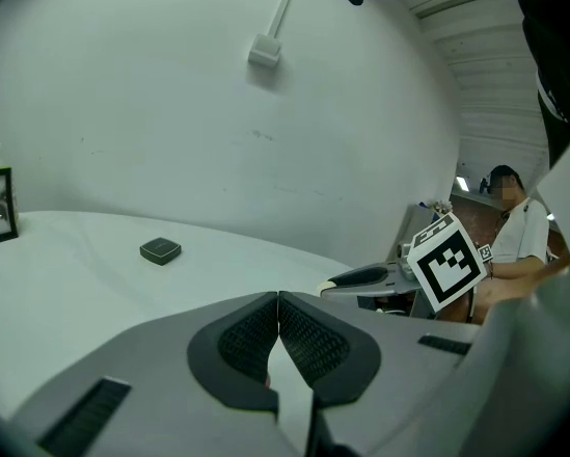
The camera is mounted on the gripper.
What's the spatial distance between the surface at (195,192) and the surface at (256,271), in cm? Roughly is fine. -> 30 cm
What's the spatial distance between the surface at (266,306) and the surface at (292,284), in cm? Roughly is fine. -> 26 cm
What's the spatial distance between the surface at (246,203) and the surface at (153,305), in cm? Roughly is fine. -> 38 cm
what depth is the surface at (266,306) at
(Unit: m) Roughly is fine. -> 0.09 m
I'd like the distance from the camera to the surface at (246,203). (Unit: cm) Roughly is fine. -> 50 cm
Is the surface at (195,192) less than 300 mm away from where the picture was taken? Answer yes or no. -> no
